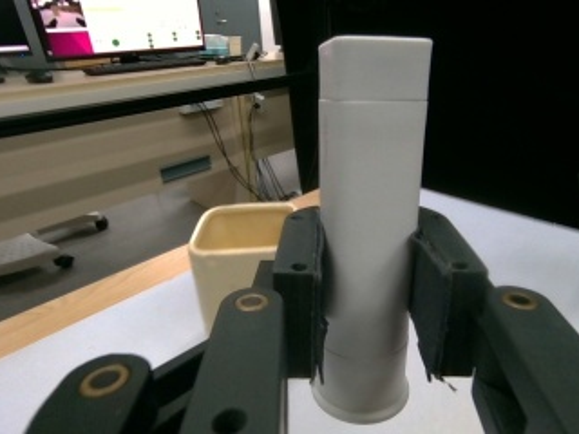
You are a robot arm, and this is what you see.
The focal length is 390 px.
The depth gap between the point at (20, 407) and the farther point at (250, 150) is 1.4 m.
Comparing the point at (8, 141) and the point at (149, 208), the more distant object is the point at (149, 208).
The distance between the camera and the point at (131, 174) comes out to 1.4 m.
